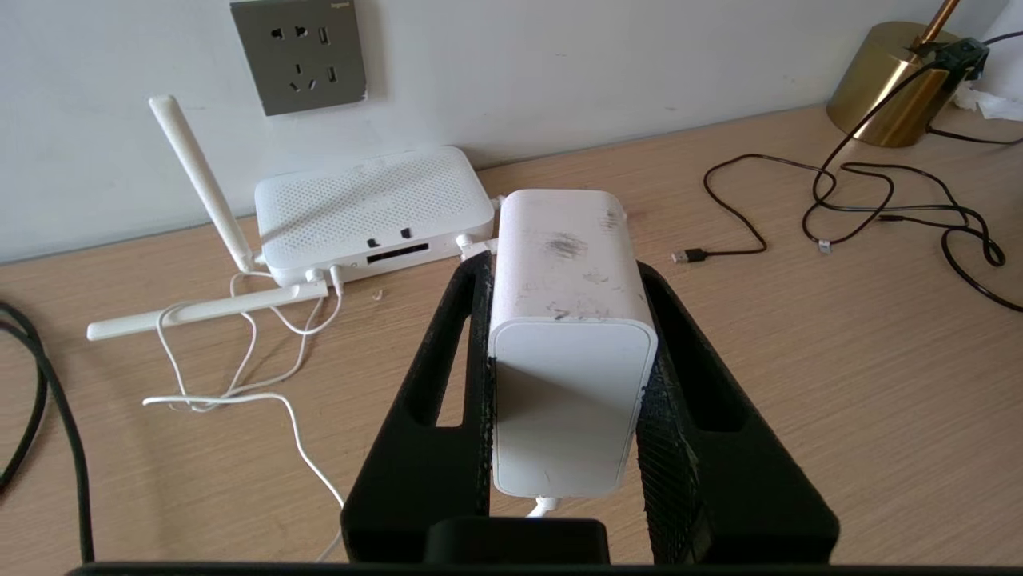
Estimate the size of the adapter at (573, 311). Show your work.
Real size ≈ 7.2 cm
Endpoints: (570, 496), (575, 189)
Apparent size = √((575 − 570)² + (496 − 189)²) = 307 px
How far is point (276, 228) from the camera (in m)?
0.439
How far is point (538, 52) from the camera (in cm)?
47.5
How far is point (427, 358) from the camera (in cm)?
9.4
